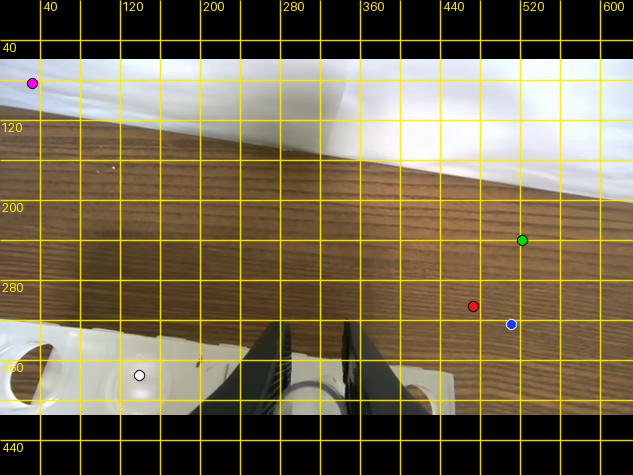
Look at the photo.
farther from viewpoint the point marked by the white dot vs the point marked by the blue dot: the point marked by the blue dot
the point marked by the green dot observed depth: 24.5 cm
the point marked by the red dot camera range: 22.1 cm
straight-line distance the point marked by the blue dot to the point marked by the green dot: 6.7 cm
